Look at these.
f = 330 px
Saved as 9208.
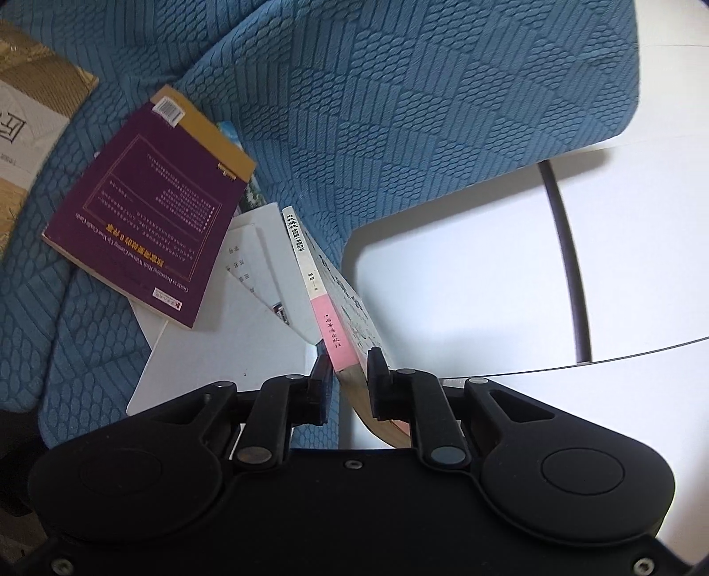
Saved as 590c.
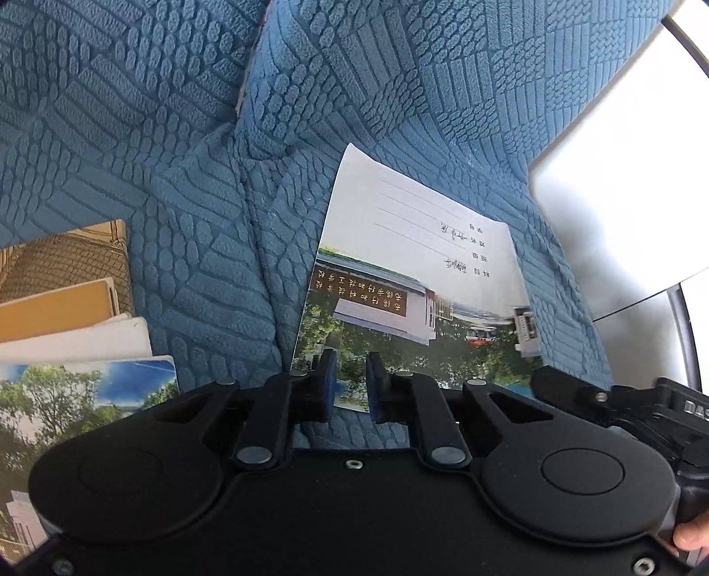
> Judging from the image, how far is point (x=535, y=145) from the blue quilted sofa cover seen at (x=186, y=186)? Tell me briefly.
approx 366 millimetres
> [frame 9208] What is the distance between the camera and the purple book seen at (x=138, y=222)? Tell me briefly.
232 millimetres from the camera.
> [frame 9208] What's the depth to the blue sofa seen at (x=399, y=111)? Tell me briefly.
Approximately 348 millimetres.
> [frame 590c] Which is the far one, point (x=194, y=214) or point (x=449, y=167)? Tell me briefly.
I'd go with point (x=449, y=167).
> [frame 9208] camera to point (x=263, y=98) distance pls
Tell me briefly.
Approximately 327 millimetres.
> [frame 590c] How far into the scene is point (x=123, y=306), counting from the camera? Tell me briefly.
Maybe 128 millimetres.
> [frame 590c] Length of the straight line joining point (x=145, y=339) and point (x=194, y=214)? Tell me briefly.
Looks like 91 millimetres.
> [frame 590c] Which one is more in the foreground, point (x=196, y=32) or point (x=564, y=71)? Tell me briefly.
Closer: point (x=196, y=32)
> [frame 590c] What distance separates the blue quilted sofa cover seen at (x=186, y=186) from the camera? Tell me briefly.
It's roughly 170 millimetres from the lens.
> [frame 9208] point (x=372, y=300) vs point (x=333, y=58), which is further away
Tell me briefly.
Point (x=372, y=300).
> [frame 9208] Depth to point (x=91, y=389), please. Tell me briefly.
It's 180 millimetres away.
